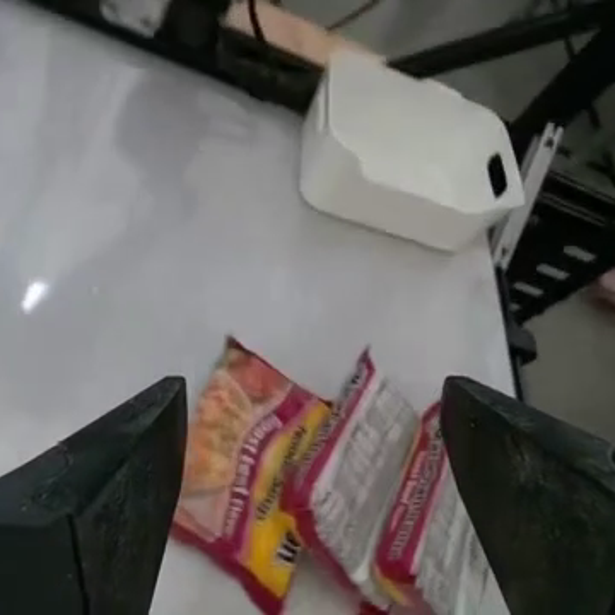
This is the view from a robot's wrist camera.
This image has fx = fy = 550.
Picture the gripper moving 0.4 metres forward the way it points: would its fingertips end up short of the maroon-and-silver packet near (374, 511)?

no

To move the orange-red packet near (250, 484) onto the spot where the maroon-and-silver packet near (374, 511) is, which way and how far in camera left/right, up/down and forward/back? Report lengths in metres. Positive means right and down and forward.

0.074, 0.018, 0.005

